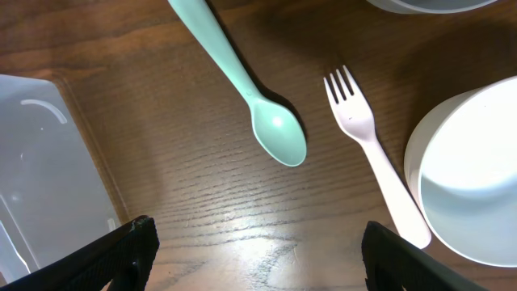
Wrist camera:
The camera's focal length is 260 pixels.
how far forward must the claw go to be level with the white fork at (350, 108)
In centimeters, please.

11.6 cm.

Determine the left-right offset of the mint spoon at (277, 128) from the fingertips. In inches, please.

0.6 in to the right.

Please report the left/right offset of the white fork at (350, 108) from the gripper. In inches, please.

2.7 in to the right.

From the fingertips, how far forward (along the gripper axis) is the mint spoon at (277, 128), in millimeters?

112 mm.

